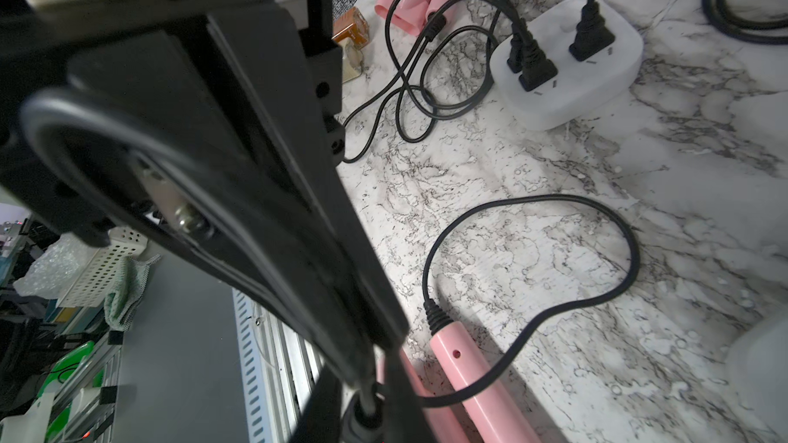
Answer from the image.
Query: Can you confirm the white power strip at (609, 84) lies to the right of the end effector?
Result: Yes.
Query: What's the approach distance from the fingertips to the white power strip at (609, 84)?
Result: 0.190m.
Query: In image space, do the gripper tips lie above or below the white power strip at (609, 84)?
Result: Below.
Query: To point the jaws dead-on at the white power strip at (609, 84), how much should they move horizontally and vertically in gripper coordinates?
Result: 0.199m right and 0.062m up.
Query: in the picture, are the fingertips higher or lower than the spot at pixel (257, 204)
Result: Lower.
